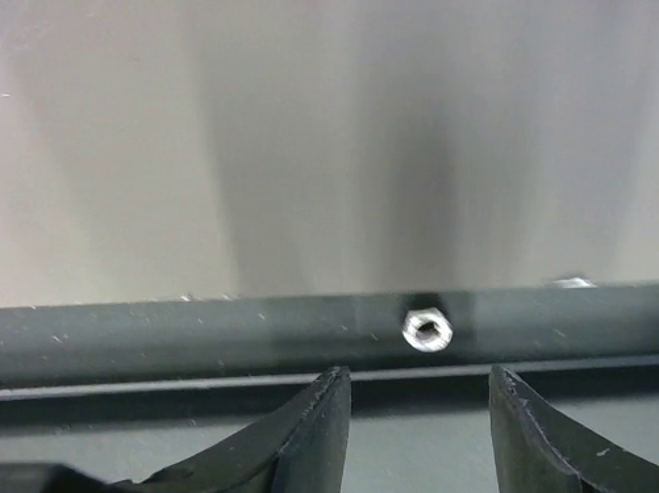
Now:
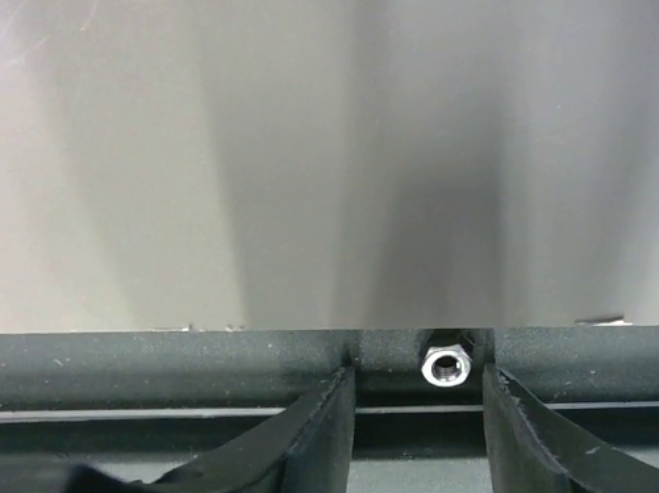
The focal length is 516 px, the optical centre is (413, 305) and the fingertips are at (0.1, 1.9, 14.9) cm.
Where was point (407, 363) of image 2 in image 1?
[389, 329]
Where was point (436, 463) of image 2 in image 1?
[420, 420]
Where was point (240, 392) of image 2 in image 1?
[233, 362]
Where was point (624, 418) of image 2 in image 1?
[589, 373]
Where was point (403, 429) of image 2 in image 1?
[388, 390]
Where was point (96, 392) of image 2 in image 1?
[93, 367]
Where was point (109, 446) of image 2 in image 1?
[111, 416]
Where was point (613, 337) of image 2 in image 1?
[577, 298]
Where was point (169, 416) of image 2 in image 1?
[165, 388]
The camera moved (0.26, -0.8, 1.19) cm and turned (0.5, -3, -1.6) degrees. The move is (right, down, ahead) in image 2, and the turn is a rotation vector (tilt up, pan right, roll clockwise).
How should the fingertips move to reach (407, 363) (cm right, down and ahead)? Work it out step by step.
In image 1: (389, 329)
Lens distortion: small
With the camera's turn undone = (389, 329) rotated by (-0.5, 3, 1.6) degrees = (415, 333)
Parallax in y = 333 - 363 = -30 px
Pixels from centre = 333 - 305 = 28 px
Depth = (focal length × move down - pixels from centre × move ahead) / parallax = (516 × (-0.8) - 28 × 1.19) / (-30) = (-412.8 - 33.32) / (-30) = -446.12 / (-30) = 14.9 cm
Right of the camera = (x - centre x) × depth / focal length = (407 - 413) × 14.9 / 516 = -0.2 cm
Down from the camera = (y - centre y) × depth / focal length = (363 - 305) × 14.9 / 516 = 1.7 cm
From the fingertips = (right, down, depth) - fingertips = (-0.2, 1.7, 14.9) - (0.1, 1.9, 14.9) = (-0.3, -0.2, 0.0) cm
Between the fingers? yes
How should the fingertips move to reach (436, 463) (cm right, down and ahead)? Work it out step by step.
In image 1: (420, 420)
Lens distortion: small
With the camera's turn undone = (420, 420) rotated by (-0.5, 3, 1.6) degrees = (444, 425)
Parallax in y = 425 - 463 = -38 px
Pixels from centre = 425 - 305 = 120 px
Depth = (focal length × move down - pixels from centre × move ahead) / parallax = (516 × (-0.8) - 120 × 1.19) / (-38) = (-412.8 - 142.8) / (-38) = -555.6 / (-38) = 14.6 cm
Right of the camera = (x - centre x) × depth / focal length = (436 - 413) × 14.6 / 516 = 0.7 cm
Down from the camera = (y - centre y) × depth / focal length = (463 - 305) × 14.6 / 516 = 4.5 cm
From the fingertips = (right, down, depth) - fingertips = (0.7, 4.5, 14.6) - (0.1, 1.9, 14.9) = (0.6, 2.6, -0.3) cm
Between the fingers? maybe
